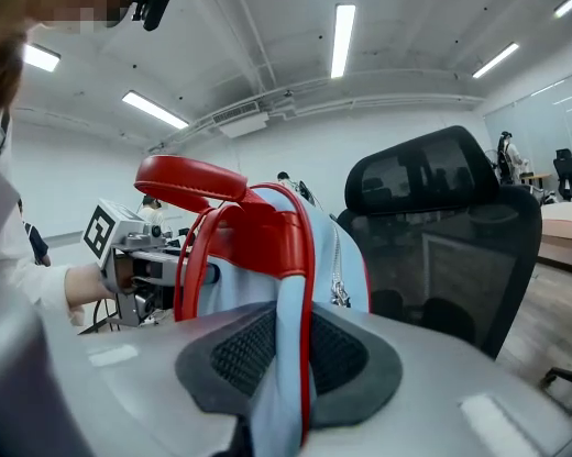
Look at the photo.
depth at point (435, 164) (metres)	0.28
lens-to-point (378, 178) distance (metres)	0.42
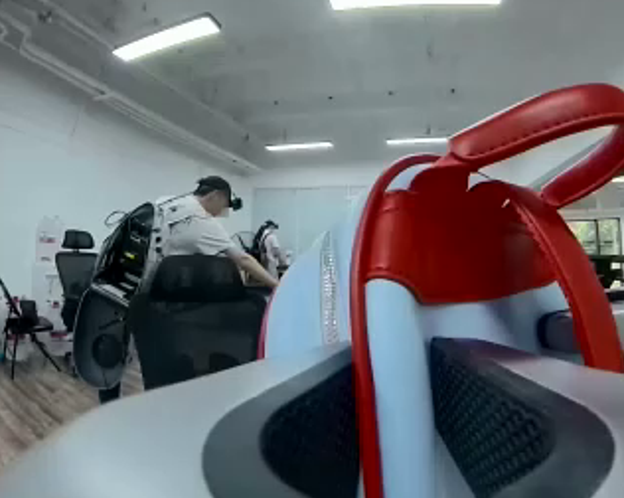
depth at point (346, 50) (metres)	2.89
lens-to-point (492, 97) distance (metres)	3.37
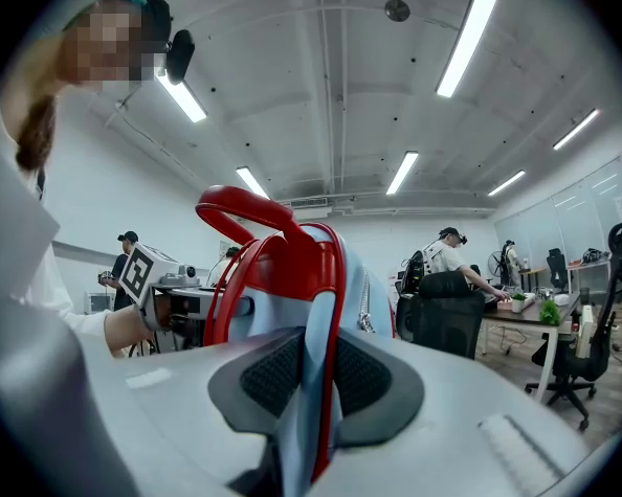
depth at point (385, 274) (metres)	3.24
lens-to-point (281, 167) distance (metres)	2.81
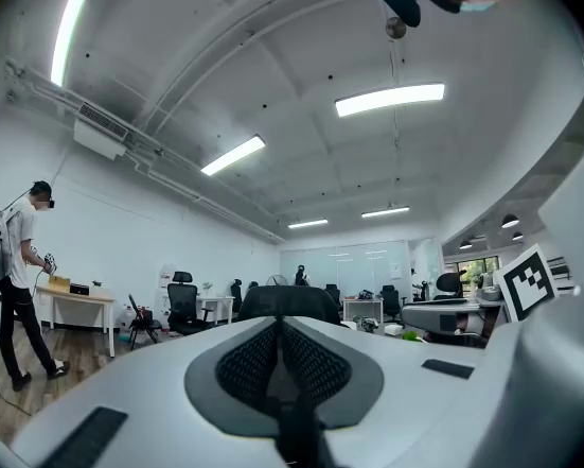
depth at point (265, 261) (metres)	4.95
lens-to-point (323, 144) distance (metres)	2.57
